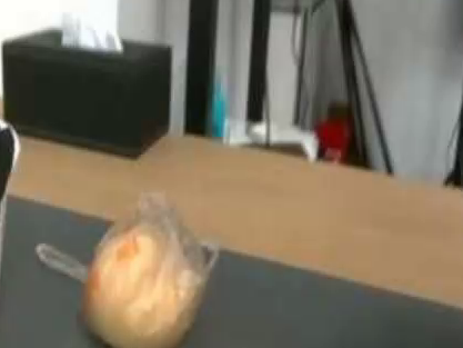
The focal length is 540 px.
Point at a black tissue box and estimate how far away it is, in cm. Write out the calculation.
Location: (78, 97)
Endpoints: (3, 79), (169, 104)
Size in pixels = √((169 - 3)² + (104 - 79)²) = 168 px
Real size ≈ 22.5 cm
Depth = focal length × real size / size in pixels = 540 × 22.5 / 168 = 72.3 cm
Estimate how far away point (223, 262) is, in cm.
49.7
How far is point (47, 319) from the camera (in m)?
0.412
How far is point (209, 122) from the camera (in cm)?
95.5
